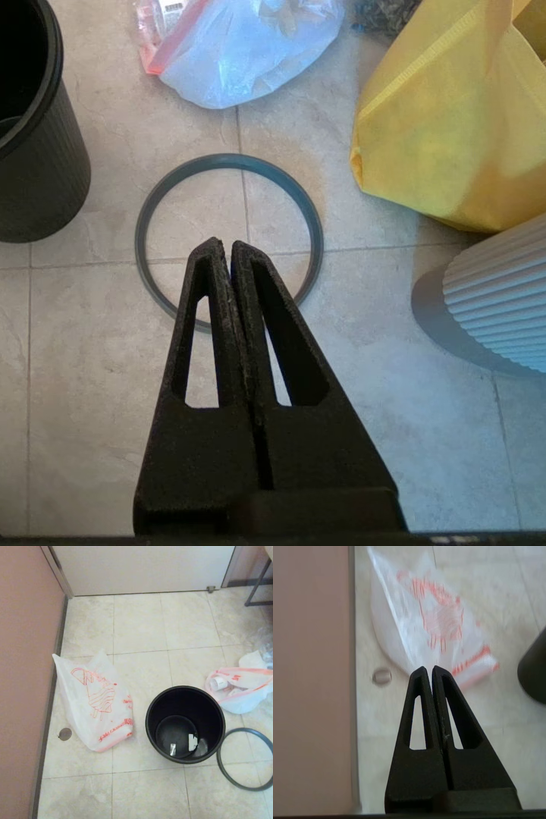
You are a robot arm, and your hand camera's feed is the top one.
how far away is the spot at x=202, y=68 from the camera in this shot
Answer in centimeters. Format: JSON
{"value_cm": 62.0}
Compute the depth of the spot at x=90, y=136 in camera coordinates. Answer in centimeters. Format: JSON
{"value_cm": 67.9}
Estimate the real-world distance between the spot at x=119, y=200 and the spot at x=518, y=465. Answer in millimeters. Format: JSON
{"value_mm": 634}
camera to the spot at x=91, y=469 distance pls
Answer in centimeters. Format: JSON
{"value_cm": 58.6}
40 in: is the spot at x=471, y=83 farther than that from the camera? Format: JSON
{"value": false}
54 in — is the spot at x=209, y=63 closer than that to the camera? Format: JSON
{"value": true}
